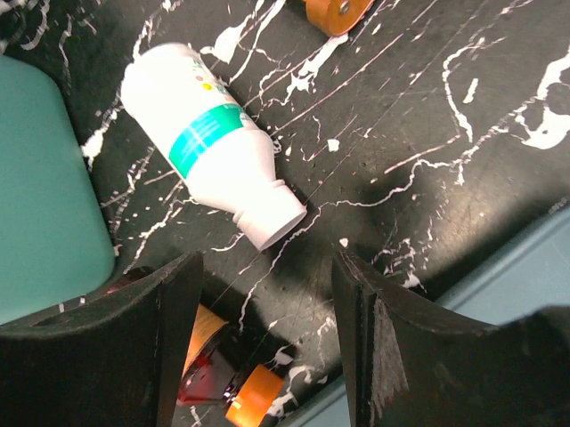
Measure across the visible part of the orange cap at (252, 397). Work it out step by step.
Physical size ≈ 1.5 cm
Edges: (240, 390), (269, 407)
Size in pixels = √((269 − 240)² + (407 − 390)²) = 34 px
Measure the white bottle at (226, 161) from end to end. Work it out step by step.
Physical size ≈ 10.3 cm
Edges: (144, 53), (283, 235)
Size in pixels = √((283 − 144)² + (235 − 53)²) = 229 px
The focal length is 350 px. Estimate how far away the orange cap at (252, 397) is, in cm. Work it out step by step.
Distance = focal length × physical size ÷ size in pixels = 350 × 1.5 ÷ 34 = 15.4 cm
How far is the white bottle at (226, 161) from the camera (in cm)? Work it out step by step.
Distance = focal length × physical size ÷ size in pixels = 350 × 10.3 ÷ 229 = 15.7 cm
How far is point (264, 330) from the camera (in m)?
0.194
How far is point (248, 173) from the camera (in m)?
0.148
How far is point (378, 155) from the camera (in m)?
0.168
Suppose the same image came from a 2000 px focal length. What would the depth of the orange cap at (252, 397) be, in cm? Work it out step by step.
Distance = focal length × physical size ÷ size in pixels = 2000 × 1.5 ÷ 34 = 88.2 cm
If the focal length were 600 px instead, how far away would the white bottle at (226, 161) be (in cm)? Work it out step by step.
Distance = focal length × physical size ÷ size in pixels = 600 × 10.3 ÷ 229 = 27.0 cm
